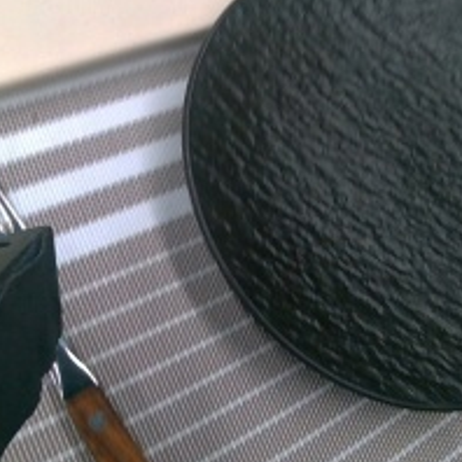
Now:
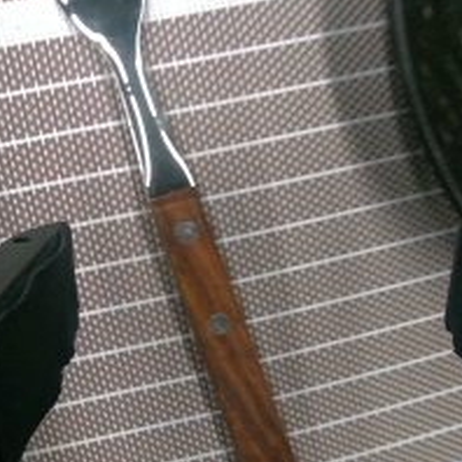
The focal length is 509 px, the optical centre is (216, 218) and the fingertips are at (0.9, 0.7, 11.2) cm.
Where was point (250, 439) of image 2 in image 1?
out of view
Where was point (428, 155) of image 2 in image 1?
[255, 318]
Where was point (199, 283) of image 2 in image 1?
[117, 461]
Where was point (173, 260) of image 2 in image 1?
[92, 447]
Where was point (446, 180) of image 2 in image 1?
[275, 333]
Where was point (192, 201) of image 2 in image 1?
[98, 396]
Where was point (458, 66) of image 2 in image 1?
[259, 254]
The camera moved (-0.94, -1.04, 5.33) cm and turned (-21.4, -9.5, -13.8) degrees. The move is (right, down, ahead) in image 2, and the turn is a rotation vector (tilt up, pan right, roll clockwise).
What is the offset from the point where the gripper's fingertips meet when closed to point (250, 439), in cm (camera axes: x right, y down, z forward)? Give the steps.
In image 1: out of view, so can't triangulate
Depth by eye ≈ 15.0 cm
Right of the camera = (x - centre x) · depth / focal length = (250 - 216) · 15.0 / 509 = 1.0 cm
Down from the camera = (y - centre y) · depth / focal length = (439 - 218) · 15.0 / 509 = 6.5 cm
From the fingertips = (right, down, depth) - fingertips = (1.0, 6.5, 15.0) - (0.9, 0.7, 11.2) = (0.1, 5.8, 3.8) cm
Would closing now pinch that exact spot? no
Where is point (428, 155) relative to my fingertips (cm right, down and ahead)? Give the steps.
In image 1: (255, 318)
Lens distortion: small
Without the rotation = (255, 318) rotated by (21.4, 9.5, 13.8) degrees = (339, 144)
Parallax in x = 339 - 428 = -89 px
Pixels from centre = 339 - 216 = 123 px
Depth = (focal length · move right - pixels from centre · move ahead) / parallax = (509 · (-0.94) - 123 · 5.33) / (-89) = (-478.46 - 655.59) / (-89) = -1134.05 / (-89) = 12.7 cm
Right of the camera = (x - centre x) · depth / focal length = (428 - 216) · 12.7 / 509 = 5.3 cm
Down from the camera = (y - centre y) · depth / focal length = (155 - 218) · 12.7 / 509 = -1.6 cm
From the fingertips = (right, down, depth) - fingertips = (5.3, -1.6, 12.7) - (0.9, 0.7, 11.2) = (4.4, -2.3, 1.5) cm
Would closing now pinch that exact spot? no
